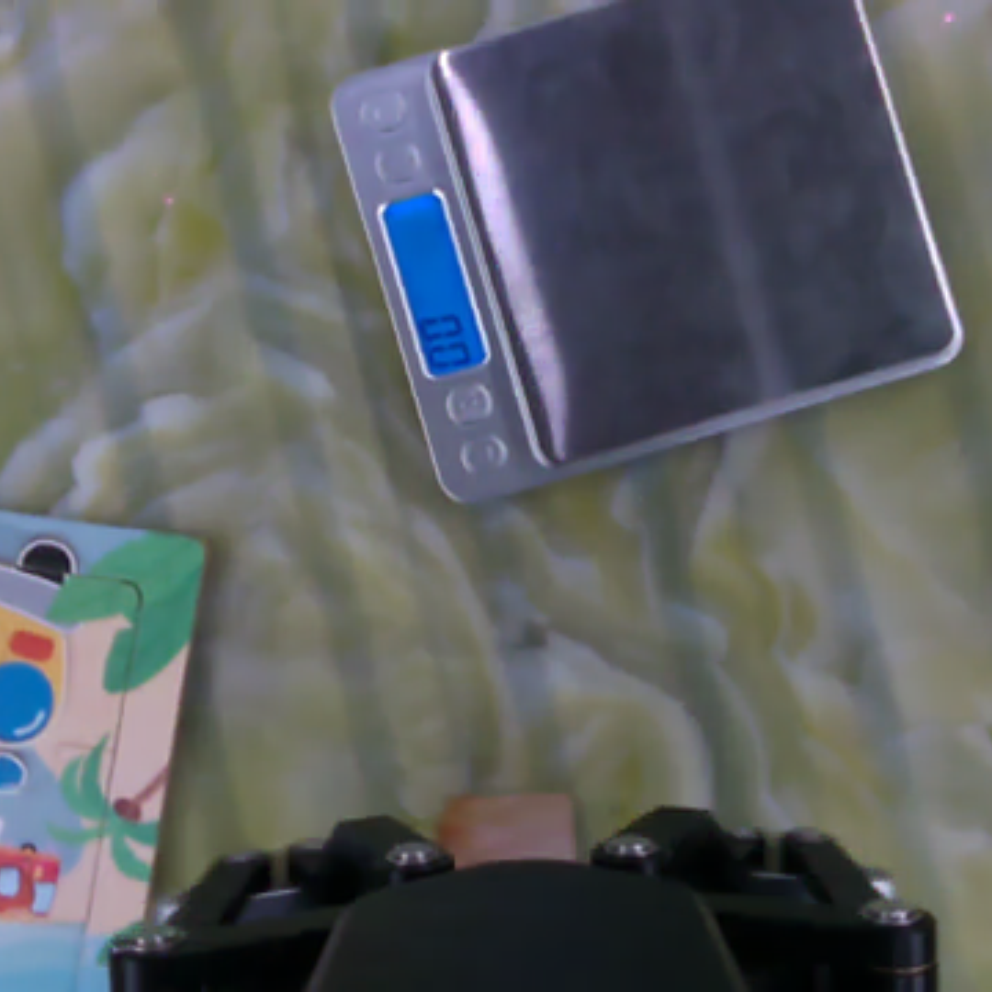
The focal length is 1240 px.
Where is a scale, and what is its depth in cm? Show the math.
Pixel: (659, 260)
Edges: (389, 298), (905, 147)
Size in the image = sqrt((905 - 389)^2 + (298 - 147)^2) = 538 px
Actual size ≈ 14.2 cm
Distance from the camera = focal length * actual size / size in the image = 1240 * 14.2 / 538 = 32.7 cm
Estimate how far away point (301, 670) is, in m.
0.343
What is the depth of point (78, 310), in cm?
34.2
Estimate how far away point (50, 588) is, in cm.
33.8
